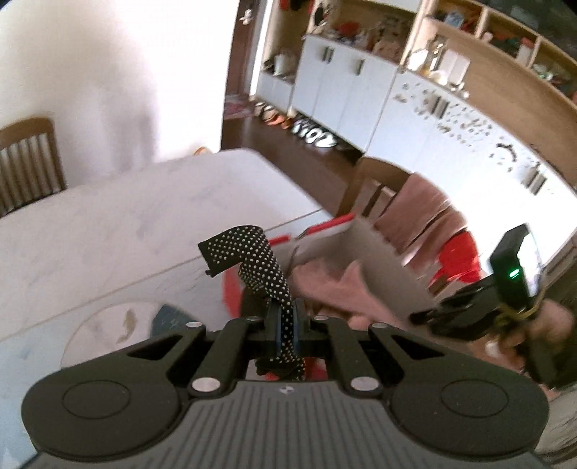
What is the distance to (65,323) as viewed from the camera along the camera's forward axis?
0.28 m

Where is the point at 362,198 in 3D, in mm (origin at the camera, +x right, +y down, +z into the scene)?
(233, -130, 811)

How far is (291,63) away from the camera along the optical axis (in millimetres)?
2405

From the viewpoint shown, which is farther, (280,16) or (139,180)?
(280,16)

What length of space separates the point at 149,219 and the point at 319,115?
7.258 ft

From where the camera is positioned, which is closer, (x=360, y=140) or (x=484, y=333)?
(x=484, y=333)

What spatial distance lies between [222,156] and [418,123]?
5.151 ft

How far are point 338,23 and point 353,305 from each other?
271.2 centimetres

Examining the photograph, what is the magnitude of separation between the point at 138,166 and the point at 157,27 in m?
0.68

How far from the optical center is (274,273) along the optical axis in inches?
5.04

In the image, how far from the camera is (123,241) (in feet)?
1.30

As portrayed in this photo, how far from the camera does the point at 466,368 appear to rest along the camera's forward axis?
0.187ft

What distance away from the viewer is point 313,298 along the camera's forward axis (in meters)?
0.31

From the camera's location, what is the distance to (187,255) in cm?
40.8

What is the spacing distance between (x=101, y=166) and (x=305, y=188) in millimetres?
1317

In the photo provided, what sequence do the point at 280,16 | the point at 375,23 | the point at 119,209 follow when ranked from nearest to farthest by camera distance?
the point at 119,209 < the point at 375,23 < the point at 280,16

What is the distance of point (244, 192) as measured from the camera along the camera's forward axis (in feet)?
1.76

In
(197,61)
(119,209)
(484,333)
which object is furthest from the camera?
(197,61)

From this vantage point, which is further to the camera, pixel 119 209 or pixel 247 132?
pixel 247 132

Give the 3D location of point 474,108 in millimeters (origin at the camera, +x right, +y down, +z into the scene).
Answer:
(1170, -822, 1233)

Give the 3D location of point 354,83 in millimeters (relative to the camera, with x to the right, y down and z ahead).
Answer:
(536, -1244, 1848)

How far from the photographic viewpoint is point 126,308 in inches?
12.71

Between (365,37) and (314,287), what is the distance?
8.082 feet
